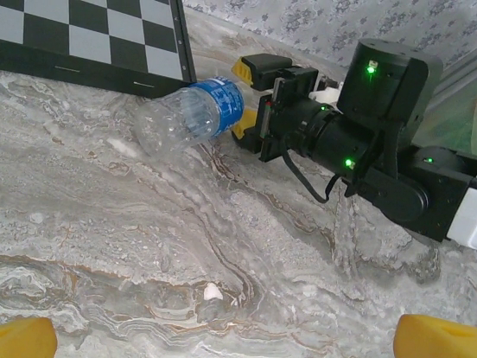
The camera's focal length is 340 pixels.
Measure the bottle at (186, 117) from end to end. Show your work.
Real span ≈ 12.6 cm
Opposite edges: (138, 137), (241, 95)
Apparent span = √((241 - 138)² + (137 - 95)²) = 111 px
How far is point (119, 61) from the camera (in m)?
0.351
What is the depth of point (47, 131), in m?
0.328
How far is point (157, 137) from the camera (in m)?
0.344
